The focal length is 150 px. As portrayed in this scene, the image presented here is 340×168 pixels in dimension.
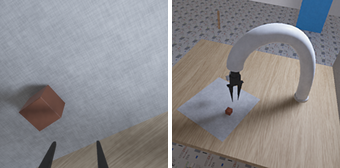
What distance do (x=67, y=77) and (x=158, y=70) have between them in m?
0.102

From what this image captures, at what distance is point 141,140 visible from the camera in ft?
0.668

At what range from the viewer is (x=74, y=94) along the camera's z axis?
0.177 metres

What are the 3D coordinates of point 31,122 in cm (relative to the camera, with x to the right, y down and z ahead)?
(-5.5, 4.0, 15.7)

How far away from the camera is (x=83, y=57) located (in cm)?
15.9

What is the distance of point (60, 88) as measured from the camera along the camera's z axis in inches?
6.88

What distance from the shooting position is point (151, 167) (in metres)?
0.225

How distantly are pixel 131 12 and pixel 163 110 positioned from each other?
0.403 feet

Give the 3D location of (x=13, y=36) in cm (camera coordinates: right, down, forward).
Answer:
(-7.1, -4.8, 15.3)

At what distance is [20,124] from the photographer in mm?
197

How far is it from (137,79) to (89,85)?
0.054m

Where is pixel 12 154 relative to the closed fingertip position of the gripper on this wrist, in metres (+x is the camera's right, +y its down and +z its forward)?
(-0.096, 0.058, 0.110)

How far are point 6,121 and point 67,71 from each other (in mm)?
106

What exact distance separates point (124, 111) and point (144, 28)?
9.8cm

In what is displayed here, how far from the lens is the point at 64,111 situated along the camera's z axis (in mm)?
187

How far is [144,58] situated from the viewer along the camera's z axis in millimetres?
158

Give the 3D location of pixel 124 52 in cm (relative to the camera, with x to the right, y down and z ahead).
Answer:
(4.3, -3.4, 15.6)

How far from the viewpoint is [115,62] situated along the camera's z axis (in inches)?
6.32
